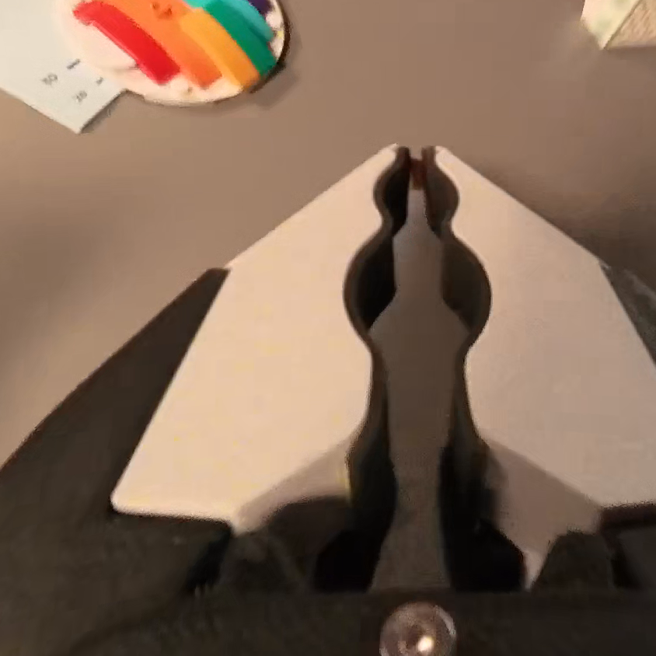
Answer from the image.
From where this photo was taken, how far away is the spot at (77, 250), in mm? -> 166
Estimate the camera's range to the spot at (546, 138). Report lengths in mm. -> 208
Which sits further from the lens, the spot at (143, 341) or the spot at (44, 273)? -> spot at (44, 273)
